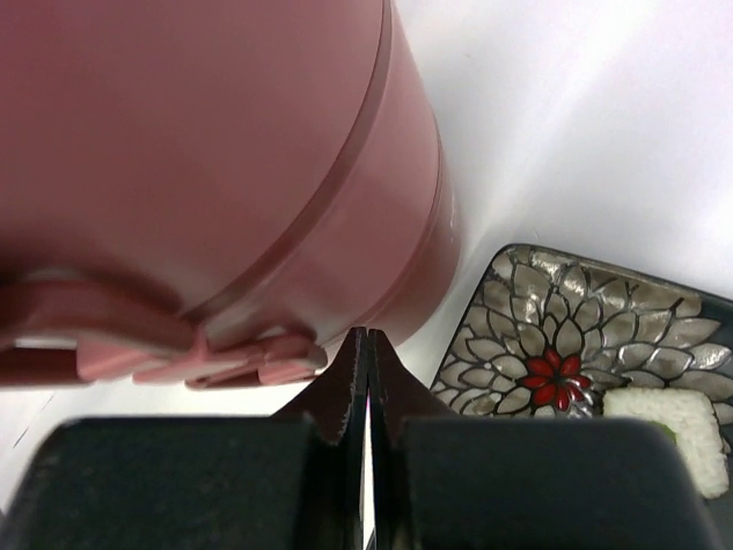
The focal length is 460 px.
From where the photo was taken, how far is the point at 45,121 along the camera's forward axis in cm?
6.3

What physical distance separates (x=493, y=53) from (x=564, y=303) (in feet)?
0.522

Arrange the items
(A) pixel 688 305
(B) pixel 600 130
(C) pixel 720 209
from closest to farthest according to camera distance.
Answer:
(A) pixel 688 305, (C) pixel 720 209, (B) pixel 600 130

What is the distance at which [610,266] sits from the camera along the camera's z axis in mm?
201

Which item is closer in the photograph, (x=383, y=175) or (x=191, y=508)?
(x=191, y=508)

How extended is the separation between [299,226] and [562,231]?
0.559 ft

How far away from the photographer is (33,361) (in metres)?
0.090

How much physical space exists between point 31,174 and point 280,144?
45 millimetres

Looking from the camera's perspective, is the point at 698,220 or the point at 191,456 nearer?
the point at 191,456

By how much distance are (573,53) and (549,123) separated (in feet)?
0.147

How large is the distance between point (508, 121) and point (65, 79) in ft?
0.786

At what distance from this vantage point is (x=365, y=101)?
0.111m

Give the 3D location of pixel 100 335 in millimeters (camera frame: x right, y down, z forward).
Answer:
(-45, 10, 76)

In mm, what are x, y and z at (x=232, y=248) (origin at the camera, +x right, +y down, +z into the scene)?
(-30, -6, 102)

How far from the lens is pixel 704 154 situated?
221mm

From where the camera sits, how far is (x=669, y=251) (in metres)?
0.216

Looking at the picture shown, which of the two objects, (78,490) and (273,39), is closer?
(78,490)

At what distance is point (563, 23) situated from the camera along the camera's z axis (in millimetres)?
261

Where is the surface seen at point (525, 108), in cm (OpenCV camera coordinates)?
(9.0, -9.5, 25.7)

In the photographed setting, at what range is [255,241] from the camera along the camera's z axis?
0.106 metres

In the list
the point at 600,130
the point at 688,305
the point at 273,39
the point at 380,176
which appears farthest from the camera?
the point at 600,130

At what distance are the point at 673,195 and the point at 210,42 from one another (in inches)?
9.08

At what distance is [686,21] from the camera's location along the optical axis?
239 millimetres
